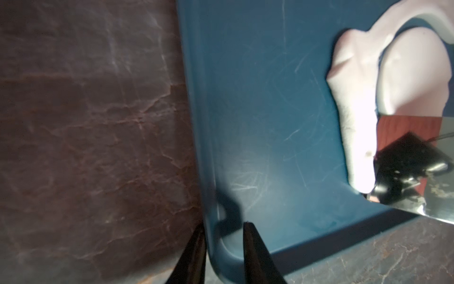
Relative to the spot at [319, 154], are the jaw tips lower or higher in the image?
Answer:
lower
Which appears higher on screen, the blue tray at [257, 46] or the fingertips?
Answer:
the blue tray at [257, 46]
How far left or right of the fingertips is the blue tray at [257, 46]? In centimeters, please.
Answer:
1.8 cm to the right
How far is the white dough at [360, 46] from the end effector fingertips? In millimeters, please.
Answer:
134 mm
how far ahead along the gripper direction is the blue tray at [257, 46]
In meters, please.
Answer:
0.037 m
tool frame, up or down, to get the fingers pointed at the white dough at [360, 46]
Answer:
up
